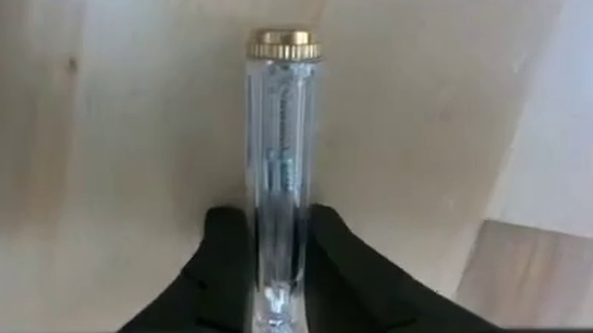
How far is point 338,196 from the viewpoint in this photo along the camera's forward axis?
0.360 feet

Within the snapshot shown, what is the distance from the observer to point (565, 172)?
11.4cm

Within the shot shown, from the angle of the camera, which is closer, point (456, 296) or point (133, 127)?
point (133, 127)

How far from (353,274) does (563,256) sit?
6.9 centimetres

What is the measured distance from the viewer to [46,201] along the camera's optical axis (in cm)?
10.2

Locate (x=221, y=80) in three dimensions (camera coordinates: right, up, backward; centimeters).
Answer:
(-1.5, 1.8, -9.9)

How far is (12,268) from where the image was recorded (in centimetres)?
10.6

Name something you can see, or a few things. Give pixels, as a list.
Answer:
- clear-handled tester screwdriver [275,154]

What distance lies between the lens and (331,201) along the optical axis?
0.110 metres

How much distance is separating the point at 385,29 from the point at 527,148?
0.135 feet

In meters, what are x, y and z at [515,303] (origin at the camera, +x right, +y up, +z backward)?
(0.051, -0.032, -0.123)

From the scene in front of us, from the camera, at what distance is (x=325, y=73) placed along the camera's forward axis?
101 mm

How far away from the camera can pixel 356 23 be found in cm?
9.9

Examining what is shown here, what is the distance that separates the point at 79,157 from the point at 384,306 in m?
0.069

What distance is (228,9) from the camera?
0.311 feet

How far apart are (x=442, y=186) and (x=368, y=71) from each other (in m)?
0.031
